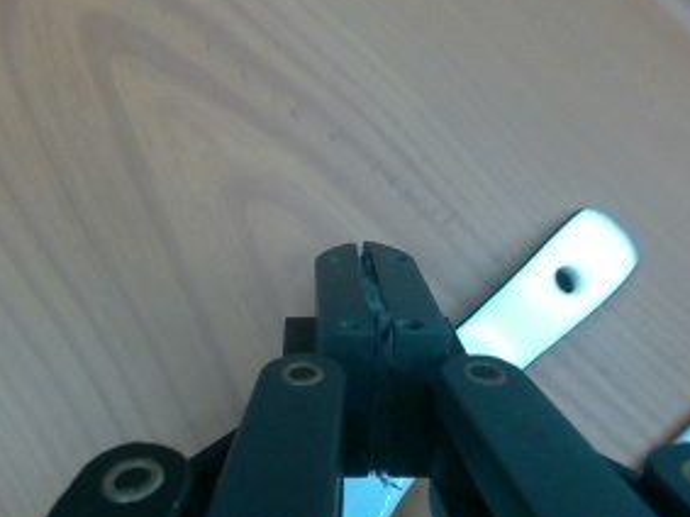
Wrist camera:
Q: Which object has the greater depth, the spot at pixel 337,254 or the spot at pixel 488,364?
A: Checking the spot at pixel 337,254 against the spot at pixel 488,364, the farther from the camera turns out to be the spot at pixel 337,254.
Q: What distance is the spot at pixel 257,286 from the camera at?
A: The spot at pixel 257,286 lies at roughly 12.4 cm from the camera.
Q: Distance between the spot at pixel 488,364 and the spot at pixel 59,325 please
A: The straight-line distance between the spot at pixel 488,364 and the spot at pixel 59,325 is 10.2 cm.
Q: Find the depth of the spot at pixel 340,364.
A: Looking through the camera, the spot at pixel 340,364 is about 7.7 cm away.
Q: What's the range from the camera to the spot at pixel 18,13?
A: The z-distance from the camera to the spot at pixel 18,13 is 14.1 cm.
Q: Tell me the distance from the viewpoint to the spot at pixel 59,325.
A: The spot at pixel 59,325 appears at a camera distance of 12.4 cm.
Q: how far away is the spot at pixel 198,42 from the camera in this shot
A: As far as I can tell, the spot at pixel 198,42 is 13.7 cm from the camera.
